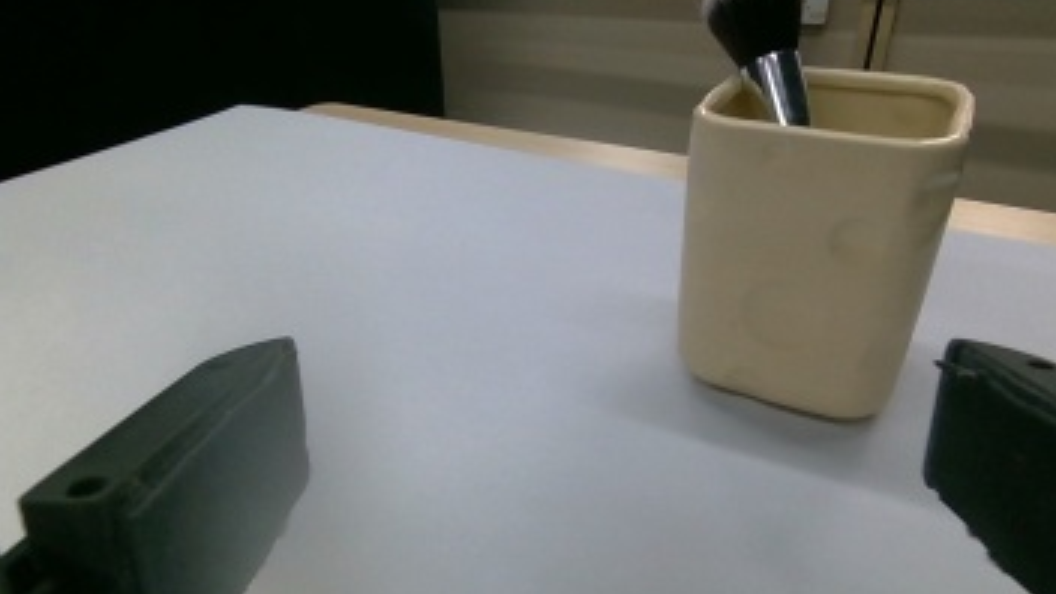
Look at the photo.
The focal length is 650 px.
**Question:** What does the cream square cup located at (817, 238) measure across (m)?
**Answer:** Looks like 0.078 m.

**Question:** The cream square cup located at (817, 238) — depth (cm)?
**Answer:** 20.3 cm from the camera.

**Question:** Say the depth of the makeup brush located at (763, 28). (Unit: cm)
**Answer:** It's 23.1 cm away.

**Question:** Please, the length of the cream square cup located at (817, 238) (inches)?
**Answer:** That's around 5.1 in.

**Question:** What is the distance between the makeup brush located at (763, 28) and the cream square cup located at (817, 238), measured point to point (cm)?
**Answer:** Best guess: 8.3 cm.

